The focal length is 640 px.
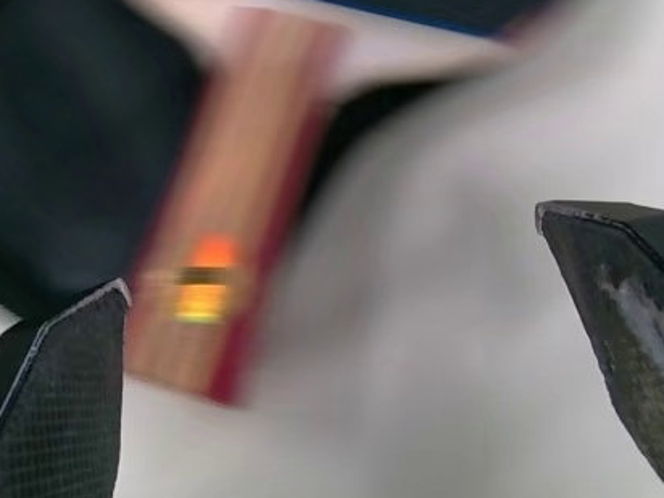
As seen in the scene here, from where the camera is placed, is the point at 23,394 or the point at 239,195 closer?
the point at 23,394

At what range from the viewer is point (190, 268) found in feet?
0.467

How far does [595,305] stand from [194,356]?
0.081 m

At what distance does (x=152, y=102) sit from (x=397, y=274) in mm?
77

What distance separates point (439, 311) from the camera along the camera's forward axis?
0.543 feet

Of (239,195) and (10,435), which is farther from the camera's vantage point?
(239,195)

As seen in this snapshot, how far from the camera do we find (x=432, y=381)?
0.161m

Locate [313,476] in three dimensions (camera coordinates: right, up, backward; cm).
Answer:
(-0.4, -5.2, -14.8)

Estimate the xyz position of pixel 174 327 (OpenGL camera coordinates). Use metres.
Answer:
(-0.035, -0.017, -0.138)

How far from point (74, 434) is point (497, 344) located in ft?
0.377

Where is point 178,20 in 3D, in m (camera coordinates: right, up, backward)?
(-0.042, 0.062, -0.167)

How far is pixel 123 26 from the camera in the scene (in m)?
0.166

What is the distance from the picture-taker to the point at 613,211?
0.293ft

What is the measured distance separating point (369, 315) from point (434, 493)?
4.4 centimetres

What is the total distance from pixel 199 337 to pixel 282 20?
0.085 meters

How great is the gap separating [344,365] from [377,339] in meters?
0.011

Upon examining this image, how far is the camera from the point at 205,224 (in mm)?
146

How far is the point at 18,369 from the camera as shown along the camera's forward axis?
6.9 centimetres

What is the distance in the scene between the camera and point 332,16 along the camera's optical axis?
0.563 feet

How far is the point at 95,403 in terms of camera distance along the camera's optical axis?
85 millimetres

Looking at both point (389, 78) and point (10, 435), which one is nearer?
point (10, 435)
